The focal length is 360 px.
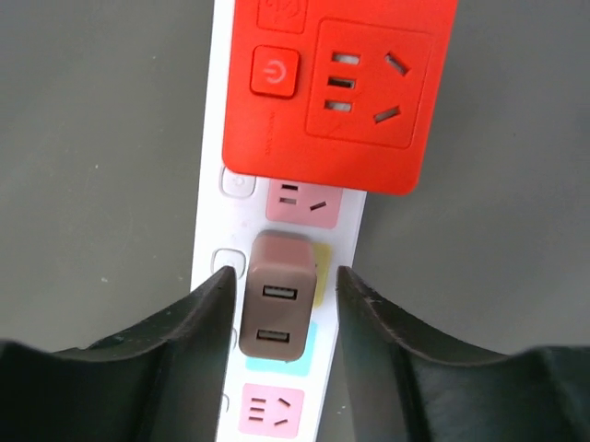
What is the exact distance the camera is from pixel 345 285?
13.3 centimetres

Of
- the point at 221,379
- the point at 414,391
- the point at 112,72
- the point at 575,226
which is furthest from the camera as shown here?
the point at 575,226

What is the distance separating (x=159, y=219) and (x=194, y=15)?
107 millimetres

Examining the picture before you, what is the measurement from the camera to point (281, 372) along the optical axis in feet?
0.633

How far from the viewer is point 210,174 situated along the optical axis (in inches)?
6.61

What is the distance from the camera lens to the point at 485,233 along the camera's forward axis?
0.668 ft

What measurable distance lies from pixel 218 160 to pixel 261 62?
0.074 meters

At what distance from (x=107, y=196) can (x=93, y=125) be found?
0.125 feet

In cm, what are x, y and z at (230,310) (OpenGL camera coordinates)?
(-2.4, -3.3, -13.5)

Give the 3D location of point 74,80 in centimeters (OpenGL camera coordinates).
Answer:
(-11.3, 7.3, -18.2)

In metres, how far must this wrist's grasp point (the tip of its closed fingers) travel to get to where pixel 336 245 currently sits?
0.036

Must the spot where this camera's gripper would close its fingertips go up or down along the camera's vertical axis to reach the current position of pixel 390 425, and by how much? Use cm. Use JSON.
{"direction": "down", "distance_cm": 2.2}

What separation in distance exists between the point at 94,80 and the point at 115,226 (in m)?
0.078

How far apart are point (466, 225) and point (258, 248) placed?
0.124 m

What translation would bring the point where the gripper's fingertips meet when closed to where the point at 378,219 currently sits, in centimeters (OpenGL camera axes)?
(5.0, 2.3, -5.2)

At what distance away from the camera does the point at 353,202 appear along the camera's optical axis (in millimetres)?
169

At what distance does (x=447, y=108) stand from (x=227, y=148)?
0.436 ft

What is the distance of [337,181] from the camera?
107mm

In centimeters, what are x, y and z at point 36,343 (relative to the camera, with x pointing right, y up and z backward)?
(-16.2, -7.5, -22.3)

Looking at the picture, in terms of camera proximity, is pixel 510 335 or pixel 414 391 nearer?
pixel 414 391

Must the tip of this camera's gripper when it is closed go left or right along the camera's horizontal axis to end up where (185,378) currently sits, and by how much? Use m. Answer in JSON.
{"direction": "left", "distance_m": 0.020}

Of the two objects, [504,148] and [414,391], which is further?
[504,148]

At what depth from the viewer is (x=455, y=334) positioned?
0.221 meters

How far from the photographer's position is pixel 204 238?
0.176 meters

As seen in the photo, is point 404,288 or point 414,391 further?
point 404,288

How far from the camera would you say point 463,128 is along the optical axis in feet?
0.618

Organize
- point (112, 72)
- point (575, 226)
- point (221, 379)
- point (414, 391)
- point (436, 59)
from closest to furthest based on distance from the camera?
point (414, 391) < point (436, 59) < point (221, 379) < point (112, 72) < point (575, 226)
